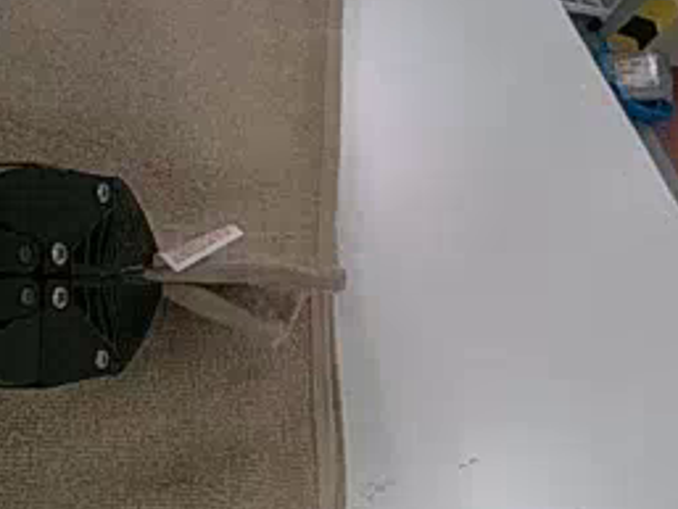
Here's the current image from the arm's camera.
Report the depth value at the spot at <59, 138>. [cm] I'd say 25.9 centimetres.
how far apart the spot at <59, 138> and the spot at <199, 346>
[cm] Approximately 11.3 centimetres.
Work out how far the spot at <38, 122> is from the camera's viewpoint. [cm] Looks like 25.9 centimetres.
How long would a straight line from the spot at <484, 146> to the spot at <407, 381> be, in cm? I'd say 17.8 centimetres.
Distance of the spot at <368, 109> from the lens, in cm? Somewhere near 35.0 centimetres.
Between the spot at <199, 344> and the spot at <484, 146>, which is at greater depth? I'd go with the spot at <484, 146>.
